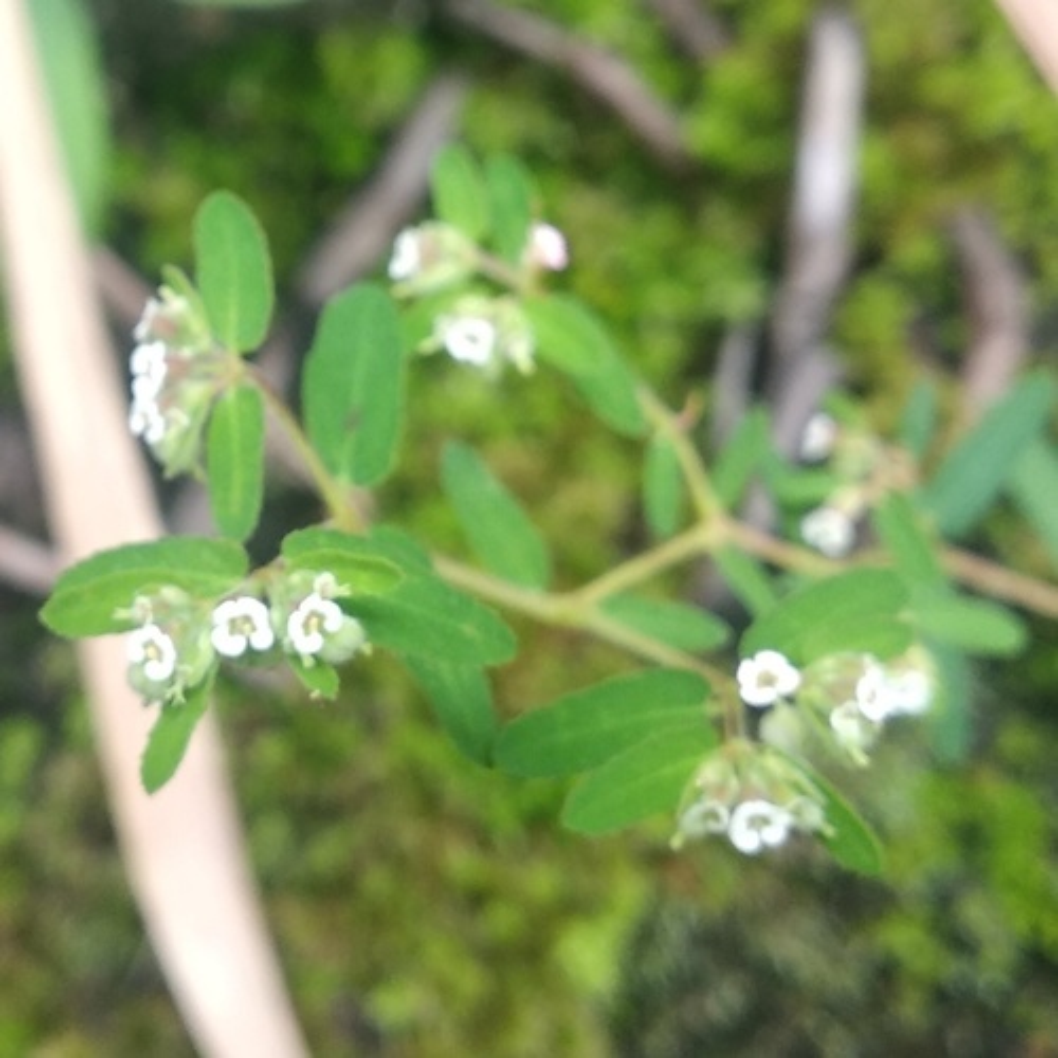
Q1. Now determine: the dark brown twig seen at <384, 195> or the white flower seen at <758, 826>, which is farther from the camera?
A1. dark brown twig

